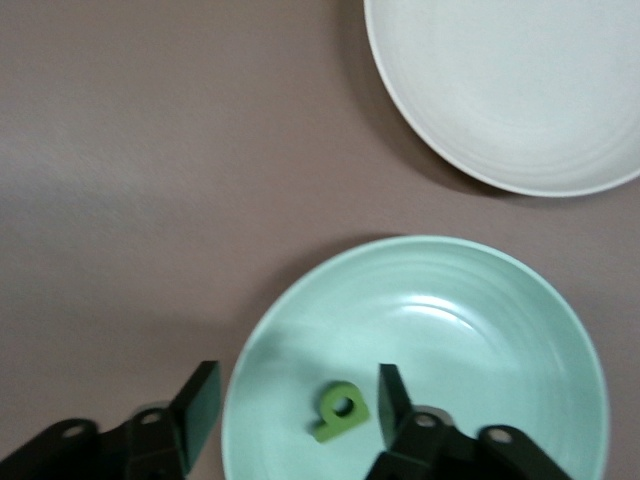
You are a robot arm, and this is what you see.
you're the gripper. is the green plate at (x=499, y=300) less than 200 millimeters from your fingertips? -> yes
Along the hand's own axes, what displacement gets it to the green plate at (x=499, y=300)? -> right: 107 millimeters; up: 27 millimeters; forward: 50 millimeters
